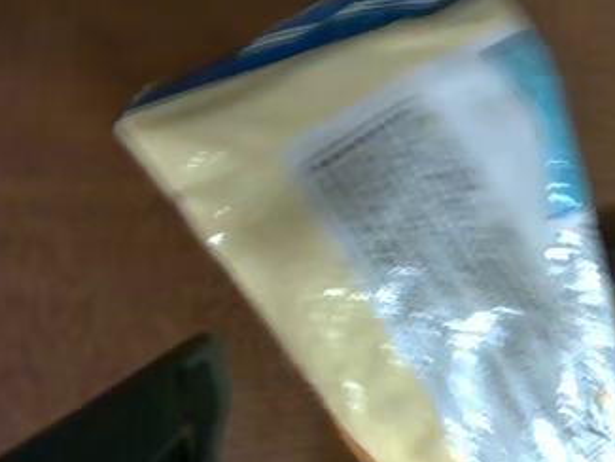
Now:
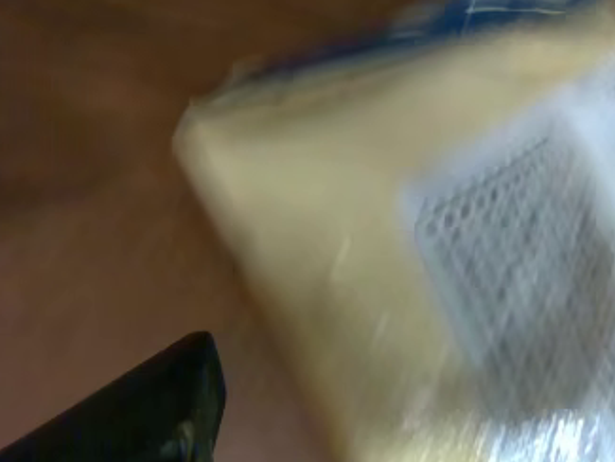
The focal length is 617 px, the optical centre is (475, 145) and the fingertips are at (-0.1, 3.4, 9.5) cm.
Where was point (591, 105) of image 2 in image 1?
[453, 75]
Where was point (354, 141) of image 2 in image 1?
[244, 119]
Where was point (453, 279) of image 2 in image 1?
[342, 217]
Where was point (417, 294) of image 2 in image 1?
[313, 230]
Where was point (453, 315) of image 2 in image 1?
[350, 244]
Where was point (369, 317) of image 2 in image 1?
[279, 249]
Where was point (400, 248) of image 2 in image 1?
[294, 196]
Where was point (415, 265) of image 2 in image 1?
[308, 208]
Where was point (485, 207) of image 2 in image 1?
[362, 161]
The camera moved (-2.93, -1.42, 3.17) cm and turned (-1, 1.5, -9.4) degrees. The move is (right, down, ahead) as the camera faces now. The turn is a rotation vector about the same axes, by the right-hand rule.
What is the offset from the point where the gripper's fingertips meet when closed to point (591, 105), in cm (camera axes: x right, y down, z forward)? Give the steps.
Match in image 1: (453, 75)
Lens distortion: small
With the camera's turn undone = (453, 75) rotated by (1, -1.5, 9.4) degrees = (449, 60)
Disparity in x = 449 - 591 = -142 px
Pixels from centre = 449 - 475 = -26 px
Depth = (focal length * move right - pixels from centre * move ahead) / disparity = (617 * (-2.93) - (-26) * 3.17) / (-142) = (-1807.81 - (-82.42)) / (-142) = -1725.39 / (-142) = 12.2 cm
Right of the camera = (x - centre x) * depth / focal length = (591 - 475) * 12.2 / 617 = 2.3 cm
Down from the camera = (y - centre y) * depth / focal length = (105 - 145) * 12.2 / 617 = -0.8 cm
From the fingertips = (right, down, depth) - fingertips = (2.3, -0.8, 12.2) - (-0.1, 3.4, 9.5) = (2.4, -4.2, 2.7) cm
Would the fingertips close on that exact spot? no
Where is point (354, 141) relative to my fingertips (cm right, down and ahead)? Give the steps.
Match in image 1: (244, 119)
Lens distortion: small
With the camera's turn undone = (244, 119) rotated by (1, -1.5, 9.4) degrees = (233, 69)
Disparity in x = 233 - 354 = -121 px
Pixels from centre = 233 - 475 = -242 px
Depth = (focal length * move right - pixels from centre * move ahead) / disparity = (617 * (-2.93) - (-242) * 3.17) / (-121) = (-1807.81 - (-767.14)) / (-121) = -1040.67 / (-121) = 8.6 cm
Right of the camera = (x - centre x) * depth / focal length = (354 - 475) * 8.6 / 617 = -1.7 cm
Down from the camera = (y - centre y) * depth / focal length = (141 - 145) * 8.6 / 617 = -0.1 cm
From the fingertips = (right, down, depth) - fingertips = (-1.7, -0.1, 8.6) - (-0.1, 3.4, 9.5) = (-1.6, -3.5, -0.9) cm
Would the fingertips close on that exact spot? no
